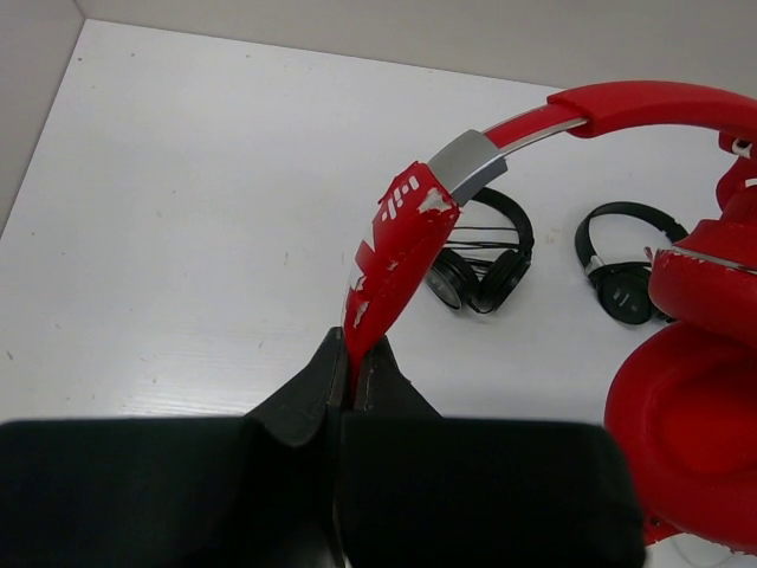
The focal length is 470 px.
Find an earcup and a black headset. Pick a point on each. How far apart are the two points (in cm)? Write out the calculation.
Earcup: pixel (509, 269), depth ≈ 49.2 cm
Black headset: pixel (453, 277), depth ≈ 47.9 cm
Difference in the image plane ≈ 6.2 cm
Depth difference = 49.2 - 47.9 = 1.3 cm
Straight-line distance = √(difference in the image plane² + depth difference²) = √(6.2² + 1.3²) = 6.3 cm
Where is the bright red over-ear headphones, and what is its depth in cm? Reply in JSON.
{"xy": [681, 399], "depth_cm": 16.9}
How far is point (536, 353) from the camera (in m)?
0.531
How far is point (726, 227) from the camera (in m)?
0.140
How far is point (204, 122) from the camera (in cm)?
57.8
